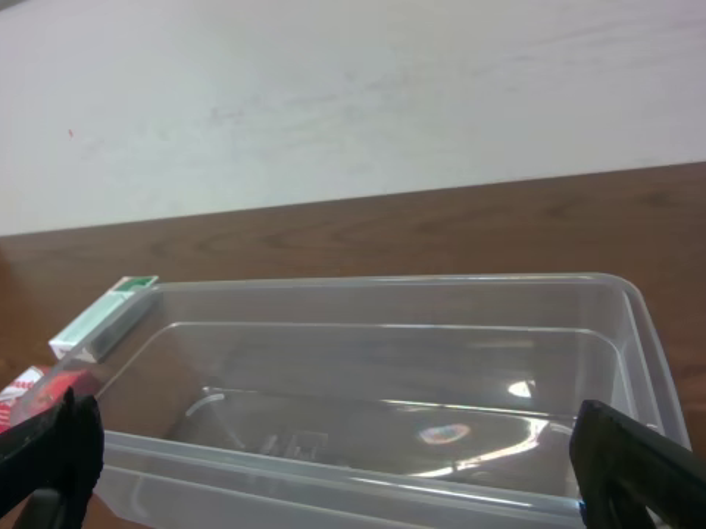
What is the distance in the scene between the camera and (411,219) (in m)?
0.559

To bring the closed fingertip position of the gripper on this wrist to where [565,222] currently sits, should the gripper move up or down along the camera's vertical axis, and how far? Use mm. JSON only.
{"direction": "up", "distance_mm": 76}

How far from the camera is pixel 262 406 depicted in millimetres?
351

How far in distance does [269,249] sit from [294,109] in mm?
188

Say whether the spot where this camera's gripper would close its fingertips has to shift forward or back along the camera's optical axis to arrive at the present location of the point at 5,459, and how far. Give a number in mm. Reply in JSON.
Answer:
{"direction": "back", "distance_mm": 28}

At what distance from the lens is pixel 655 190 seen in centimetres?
49.1

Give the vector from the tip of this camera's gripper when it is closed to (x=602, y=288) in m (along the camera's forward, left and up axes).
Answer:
(0.130, -0.119, 0.023)

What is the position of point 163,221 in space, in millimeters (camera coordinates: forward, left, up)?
(768, 309, 71)

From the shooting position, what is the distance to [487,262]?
449 mm

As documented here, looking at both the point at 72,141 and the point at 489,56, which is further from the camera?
the point at 72,141

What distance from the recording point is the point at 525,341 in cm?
25.6

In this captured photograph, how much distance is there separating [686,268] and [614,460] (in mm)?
363

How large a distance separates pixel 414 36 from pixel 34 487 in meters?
0.553

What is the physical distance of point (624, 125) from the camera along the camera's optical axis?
52.2cm

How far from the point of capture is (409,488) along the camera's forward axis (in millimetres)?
167

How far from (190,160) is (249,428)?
49.1 cm

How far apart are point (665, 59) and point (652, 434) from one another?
0.529 meters

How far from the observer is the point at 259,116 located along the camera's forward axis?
636 millimetres

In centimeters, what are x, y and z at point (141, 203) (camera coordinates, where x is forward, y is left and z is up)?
(78.2, 35.3, 10.2)

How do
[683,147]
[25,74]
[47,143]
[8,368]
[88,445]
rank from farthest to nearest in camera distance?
1. [47,143]
2. [25,74]
3. [683,147]
4. [8,368]
5. [88,445]

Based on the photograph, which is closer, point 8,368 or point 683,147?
point 8,368

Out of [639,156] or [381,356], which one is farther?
[639,156]

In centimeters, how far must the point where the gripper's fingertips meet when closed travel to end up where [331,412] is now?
24.6

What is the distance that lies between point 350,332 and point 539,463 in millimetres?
126

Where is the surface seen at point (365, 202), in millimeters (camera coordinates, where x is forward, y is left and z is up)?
(639, -16, 83)

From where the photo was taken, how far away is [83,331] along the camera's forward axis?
17.75 inches

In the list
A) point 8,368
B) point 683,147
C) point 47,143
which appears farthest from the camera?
point 47,143
